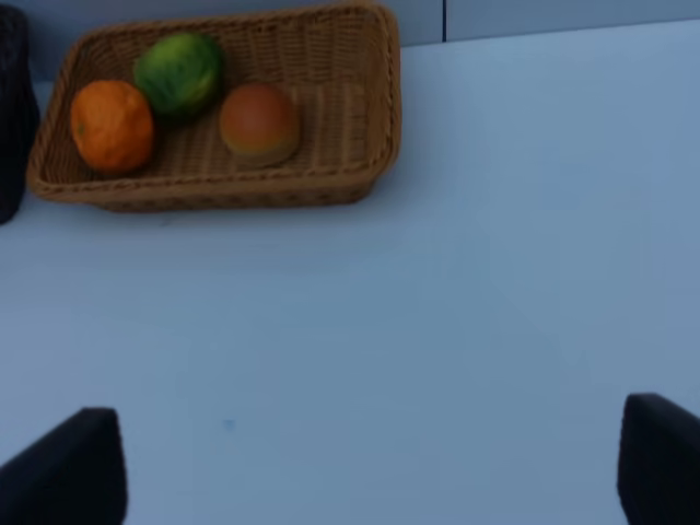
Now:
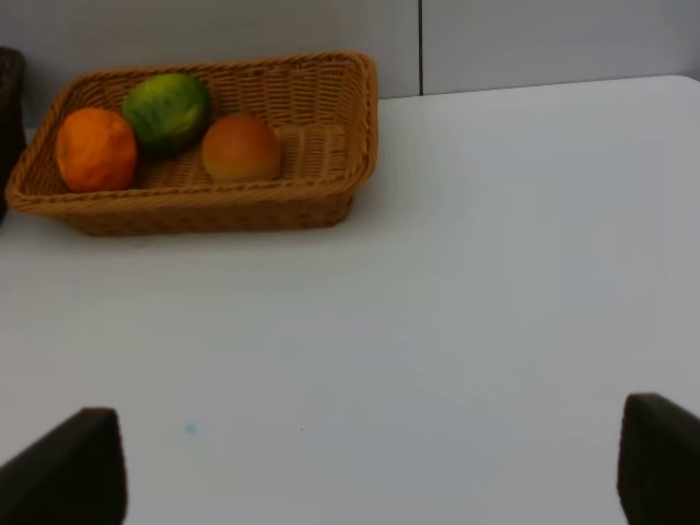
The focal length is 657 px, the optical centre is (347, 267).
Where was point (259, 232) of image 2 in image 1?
[281, 208]
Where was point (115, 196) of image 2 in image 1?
[137, 184]
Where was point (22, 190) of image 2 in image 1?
[43, 176]
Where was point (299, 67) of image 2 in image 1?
[315, 21]
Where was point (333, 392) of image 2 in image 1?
[360, 384]
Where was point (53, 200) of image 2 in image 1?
[76, 189]
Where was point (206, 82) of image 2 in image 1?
[218, 38]
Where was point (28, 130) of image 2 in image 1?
[38, 88]
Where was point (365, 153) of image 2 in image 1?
[389, 136]
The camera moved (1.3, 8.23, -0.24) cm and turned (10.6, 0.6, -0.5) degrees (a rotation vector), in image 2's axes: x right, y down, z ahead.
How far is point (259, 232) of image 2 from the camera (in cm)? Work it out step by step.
Same point in image 1: (281, 208)
Lens distortion: small
Without the rotation = (281, 208) rotated by (-10.6, -0.6, 0.5) degrees = (274, 329)
Parallax in y = 329 - 232 = 97 px
Pixels from centre = 329 - 267 = 62 px
Depth = (focal length × move down - pixels from centre × move ahead) / parallax = (657 × 8.23 - 62 × (-0.24)) / 97 = (5407.11 - (-14.88)) / 97 = 5421.99 / 97 = 55.9 cm
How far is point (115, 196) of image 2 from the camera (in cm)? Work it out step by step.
Same point in image 1: (137, 184)
Lens distortion: small
Without the rotation = (137, 184) rotated by (-10.6, -0.6, 0.5) degrees = (131, 304)
Parallax in y = 304 - 196 = 108 px
Pixels from centre = 304 - 267 = 37 px
Depth = (focal length × move down - pixels from centre × move ahead) / parallax = (657 × 8.23 - 37 × (-0.24)) / 108 = (5407.11 - (-8.88)) / 108 = 5415.99 / 108 = 50.1 cm
